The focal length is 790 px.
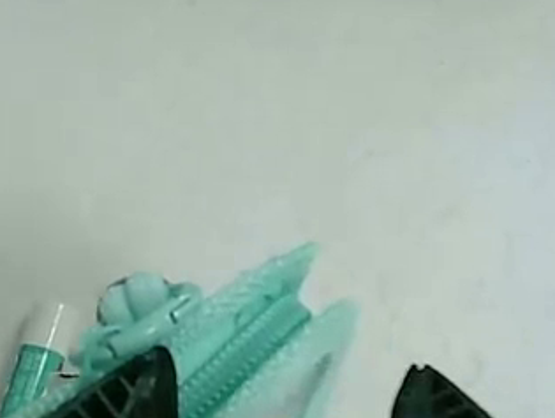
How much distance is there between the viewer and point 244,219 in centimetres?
29.7

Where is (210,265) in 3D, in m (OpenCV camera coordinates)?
(-0.025, 0.021, 0.291)

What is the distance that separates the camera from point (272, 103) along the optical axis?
12.23 inches

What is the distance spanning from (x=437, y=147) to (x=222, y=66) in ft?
0.29

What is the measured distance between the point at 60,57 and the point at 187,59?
50 millimetres

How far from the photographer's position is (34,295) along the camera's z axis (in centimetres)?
28.8

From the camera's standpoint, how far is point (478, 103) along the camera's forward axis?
1.022 ft

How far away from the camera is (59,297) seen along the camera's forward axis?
0.29 metres

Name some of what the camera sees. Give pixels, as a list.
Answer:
- teal zipper (224,325)

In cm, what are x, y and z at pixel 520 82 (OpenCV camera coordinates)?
(9.2, -4.8, 31.4)

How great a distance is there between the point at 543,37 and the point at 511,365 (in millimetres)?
127

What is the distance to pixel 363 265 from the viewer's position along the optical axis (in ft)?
0.96

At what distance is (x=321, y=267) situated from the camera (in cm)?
29.2

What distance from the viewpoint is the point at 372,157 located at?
0.30m

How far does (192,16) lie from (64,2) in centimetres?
5.2
